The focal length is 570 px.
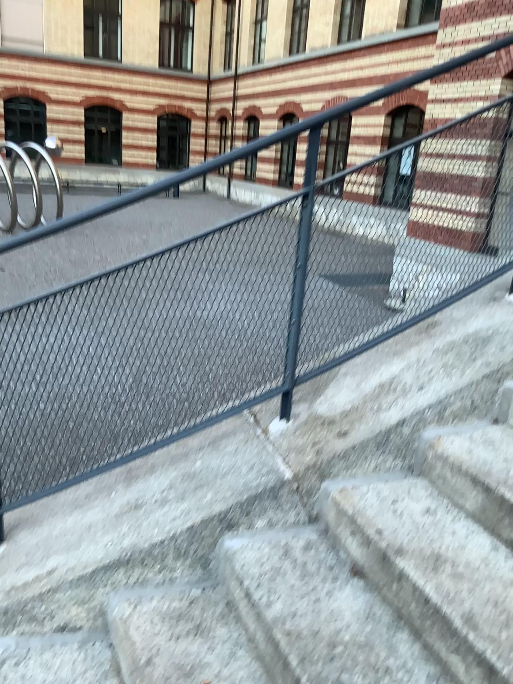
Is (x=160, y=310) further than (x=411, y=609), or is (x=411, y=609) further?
(x=160, y=310)

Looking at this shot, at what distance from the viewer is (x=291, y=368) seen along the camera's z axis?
196 centimetres

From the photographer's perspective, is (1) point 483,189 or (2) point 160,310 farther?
(1) point 483,189

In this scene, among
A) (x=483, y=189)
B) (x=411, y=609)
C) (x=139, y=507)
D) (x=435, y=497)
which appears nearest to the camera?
(x=411, y=609)

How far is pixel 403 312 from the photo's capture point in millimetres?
2045

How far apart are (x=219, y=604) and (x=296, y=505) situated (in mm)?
359

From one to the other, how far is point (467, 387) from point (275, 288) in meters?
0.71

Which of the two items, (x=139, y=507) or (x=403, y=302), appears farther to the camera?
(x=403, y=302)

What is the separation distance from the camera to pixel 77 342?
5.66ft

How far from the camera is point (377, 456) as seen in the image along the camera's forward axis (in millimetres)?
1805

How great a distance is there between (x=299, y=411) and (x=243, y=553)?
0.54 m

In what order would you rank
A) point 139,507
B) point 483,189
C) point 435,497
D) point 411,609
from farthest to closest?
point 483,189, point 139,507, point 435,497, point 411,609

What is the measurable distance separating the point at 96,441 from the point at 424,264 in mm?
1270

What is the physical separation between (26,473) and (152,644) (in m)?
0.68

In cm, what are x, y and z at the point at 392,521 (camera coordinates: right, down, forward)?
(39, 53, 161)

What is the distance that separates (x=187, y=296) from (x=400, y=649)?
1105 mm

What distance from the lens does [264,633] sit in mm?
1445

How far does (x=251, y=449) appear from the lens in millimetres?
1895

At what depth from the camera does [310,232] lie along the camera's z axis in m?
1.79

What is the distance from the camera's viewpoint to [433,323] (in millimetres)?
2232

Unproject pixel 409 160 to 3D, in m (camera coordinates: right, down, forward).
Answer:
(0.49, -0.56, 1.83)

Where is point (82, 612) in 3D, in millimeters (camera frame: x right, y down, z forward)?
(-498, 800, 1638)

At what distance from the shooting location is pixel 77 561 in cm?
164
